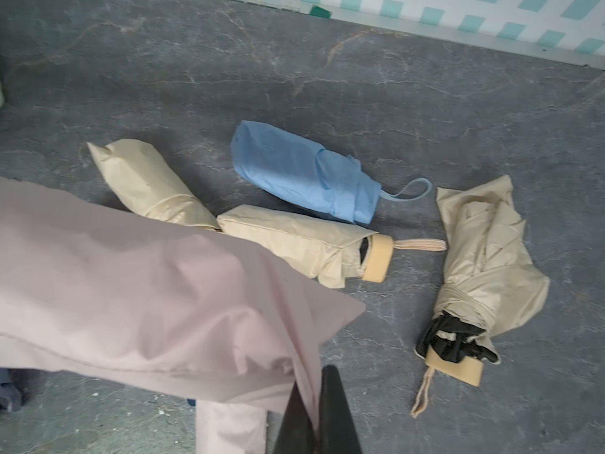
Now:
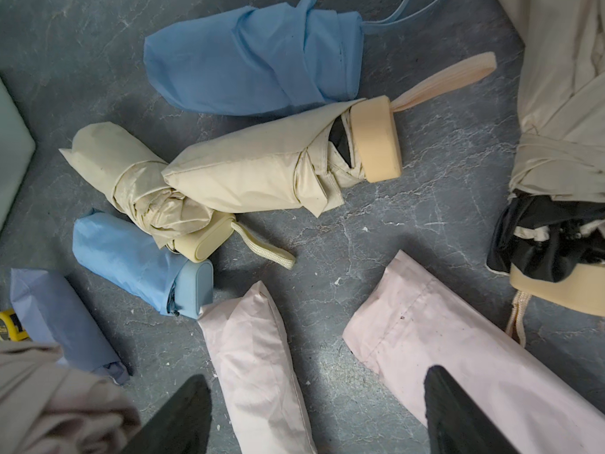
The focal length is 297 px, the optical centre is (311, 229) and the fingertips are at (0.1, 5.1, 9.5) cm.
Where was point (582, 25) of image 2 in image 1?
[478, 248]
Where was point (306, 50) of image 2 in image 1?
[356, 192]
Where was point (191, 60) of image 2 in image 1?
[274, 154]
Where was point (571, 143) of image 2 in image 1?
[469, 296]
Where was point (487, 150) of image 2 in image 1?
[423, 284]
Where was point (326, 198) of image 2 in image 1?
[340, 280]
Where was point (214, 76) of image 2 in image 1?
[286, 172]
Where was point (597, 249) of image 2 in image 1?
[473, 350]
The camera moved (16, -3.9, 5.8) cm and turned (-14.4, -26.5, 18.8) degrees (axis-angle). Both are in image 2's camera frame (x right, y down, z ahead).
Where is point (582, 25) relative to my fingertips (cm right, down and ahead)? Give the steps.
Same point in image 1: (478, 248)
Lens distortion: small
Without the rotation = (478, 248) rotated by (14.4, 26.5, -18.8) degrees = (745, 38)
Disparity in x = 745 - 582 = 163 px
Pixels from centre = 745 - 311 = 434 px
Depth = (focal length * move right - pixels from centre * move ahead) / disparity = (297 * 16 - 434 * 5.8) / 163 = (4752 - 2517.2) / 163 = 2234.8 / 163 = 13.7 cm
Right of the camera: about 12.6 cm
Down from the camera: about -8.8 cm
Offset = (right, down, depth) - fingertips = (12.6, -8.8, 13.7) - (0.1, 5.1, 9.5) = (12.5, -13.9, 4.2) cm
Would the fingertips close on that exact spot? no
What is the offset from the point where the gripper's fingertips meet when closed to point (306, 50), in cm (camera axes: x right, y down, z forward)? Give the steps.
Same point in image 1: (356, 192)
Lens distortion: small
Without the rotation = (356, 192) rotated by (14.4, 26.5, -18.8) degrees = (494, 52)
Disparity in x = 494 - 306 = 188 px
Pixels from centre = 494 - 311 = 183 px
Depth = (focal length * move right - pixels from centre * move ahead) / disparity = (297 * 16 - 183 * 5.8) / 188 = (4752 - 1061.4) / 188 = 3690.6 / 188 = 19.6 cm
Right of the camera: about -0.3 cm
Down from the camera: about -11.0 cm
Offset = (right, down, depth) - fingertips = (-0.3, -11.0, 19.6) - (0.1, 5.1, 9.5) = (-0.4, -16.1, 10.1) cm
Would the fingertips close on that exact spot? no
